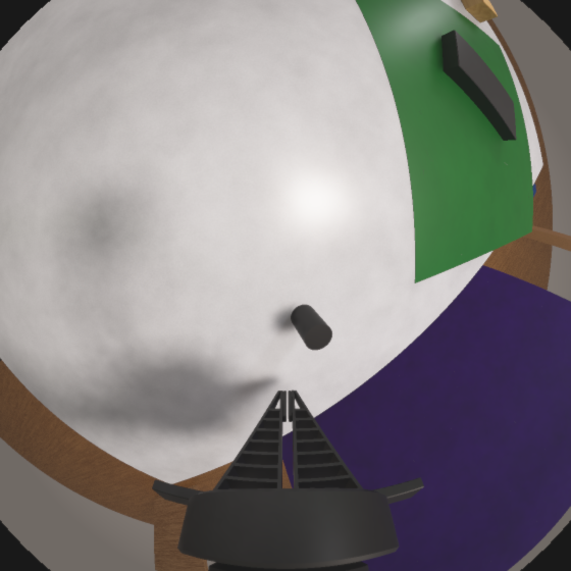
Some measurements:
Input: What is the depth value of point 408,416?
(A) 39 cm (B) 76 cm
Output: (A) 39 cm
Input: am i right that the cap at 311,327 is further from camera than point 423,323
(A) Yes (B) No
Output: (B) No
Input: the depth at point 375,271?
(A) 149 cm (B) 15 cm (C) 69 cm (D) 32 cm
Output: (B) 15 cm
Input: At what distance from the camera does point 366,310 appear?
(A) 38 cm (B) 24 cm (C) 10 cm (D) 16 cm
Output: (D) 16 cm
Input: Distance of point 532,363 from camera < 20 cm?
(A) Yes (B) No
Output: (B) No
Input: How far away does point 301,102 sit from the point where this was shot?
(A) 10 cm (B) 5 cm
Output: (A) 10 cm
